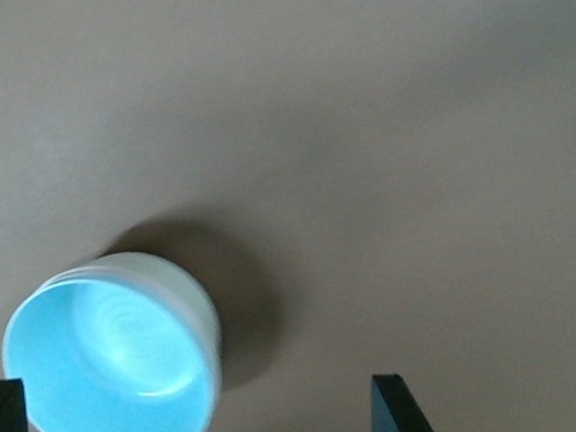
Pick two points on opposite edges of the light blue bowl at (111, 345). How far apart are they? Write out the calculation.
Actual span ≈ 11.4 cm
Opposite edges: (3, 361), (218, 361)
Apparent span = 218 - 3 = 215 px
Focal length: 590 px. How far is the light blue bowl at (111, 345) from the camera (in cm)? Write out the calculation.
Depth = focal length * actual span / apparent span = 590 * 11.4 / 215 = 31.3 cm
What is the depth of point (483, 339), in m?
0.322
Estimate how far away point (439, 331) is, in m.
0.327
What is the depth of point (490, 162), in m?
0.293
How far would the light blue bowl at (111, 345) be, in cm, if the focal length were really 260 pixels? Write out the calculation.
Depth = focal length * actual span / apparent span = 260 * 11.4 / 215 = 13.8 cm
